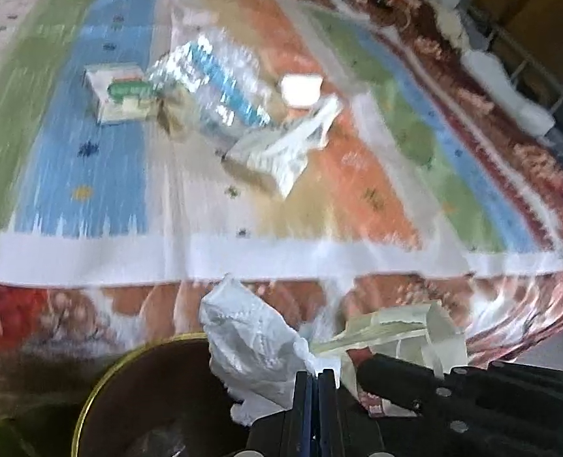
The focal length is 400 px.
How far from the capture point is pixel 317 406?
10.3 cm

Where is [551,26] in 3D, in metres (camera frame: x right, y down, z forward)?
(0.832, -0.695, 0.958)

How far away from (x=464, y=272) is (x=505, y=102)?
816 millimetres

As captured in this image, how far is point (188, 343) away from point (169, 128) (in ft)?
0.758

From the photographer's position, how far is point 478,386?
0.521 feet

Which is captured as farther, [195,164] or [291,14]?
[291,14]

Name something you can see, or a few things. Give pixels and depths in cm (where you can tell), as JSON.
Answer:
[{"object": "white packet", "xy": [288, 151], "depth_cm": 40.2}, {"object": "crumpled white tissue", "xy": [252, 353], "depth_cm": 14.3}, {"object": "clear crinkled bottle wrapper", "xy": [216, 89]}, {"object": "small green-and-white box", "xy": [118, 92], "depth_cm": 39.4}, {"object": "small white square", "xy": [301, 87], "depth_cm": 55.8}]

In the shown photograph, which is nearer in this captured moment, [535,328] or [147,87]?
[147,87]

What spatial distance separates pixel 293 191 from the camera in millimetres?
425

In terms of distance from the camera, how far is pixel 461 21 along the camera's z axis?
4.073 feet

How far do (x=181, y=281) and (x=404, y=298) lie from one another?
240 millimetres

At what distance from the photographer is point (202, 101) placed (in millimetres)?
451

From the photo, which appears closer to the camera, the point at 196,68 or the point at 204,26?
the point at 196,68

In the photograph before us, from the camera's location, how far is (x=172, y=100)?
395 mm

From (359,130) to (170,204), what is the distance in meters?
0.350

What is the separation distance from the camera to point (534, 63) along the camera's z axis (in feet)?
3.413

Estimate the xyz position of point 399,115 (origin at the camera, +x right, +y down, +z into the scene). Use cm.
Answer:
(21.1, -21.3, 69.7)

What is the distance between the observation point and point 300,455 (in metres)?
0.078
